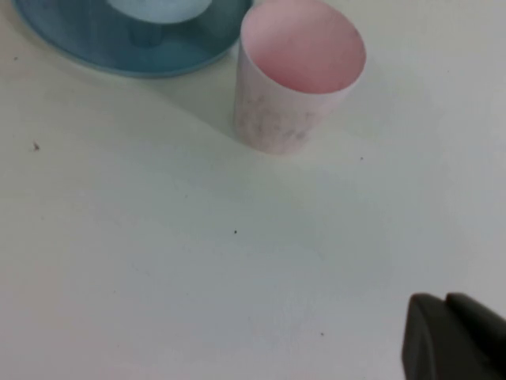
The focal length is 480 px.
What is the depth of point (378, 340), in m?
0.314
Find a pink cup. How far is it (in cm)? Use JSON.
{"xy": [303, 53], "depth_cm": 33.7}
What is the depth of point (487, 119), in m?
0.423
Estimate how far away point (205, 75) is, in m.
0.374
